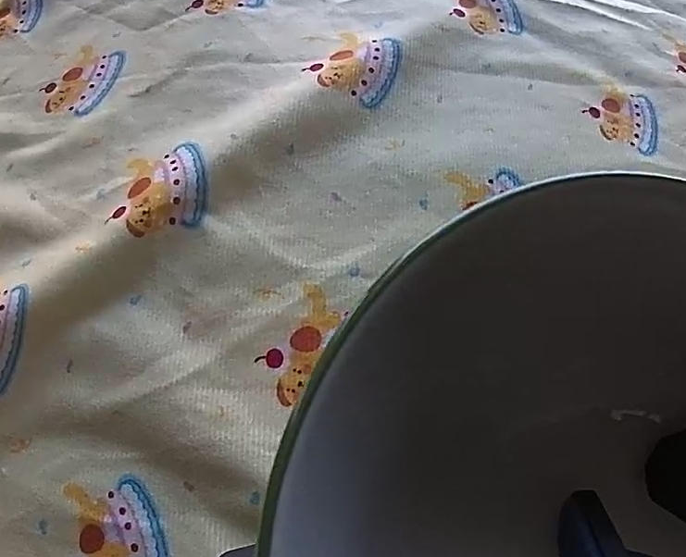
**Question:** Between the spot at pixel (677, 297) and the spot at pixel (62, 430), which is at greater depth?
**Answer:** That's the spot at pixel (62, 430).

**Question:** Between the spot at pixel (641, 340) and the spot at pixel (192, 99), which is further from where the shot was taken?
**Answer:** the spot at pixel (192, 99)

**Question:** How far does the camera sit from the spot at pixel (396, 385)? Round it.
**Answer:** Around 9 cm.

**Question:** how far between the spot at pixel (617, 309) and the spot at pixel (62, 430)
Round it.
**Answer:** It comes to 16 cm.

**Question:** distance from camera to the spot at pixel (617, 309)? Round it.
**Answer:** Roughly 10 cm from the viewpoint.

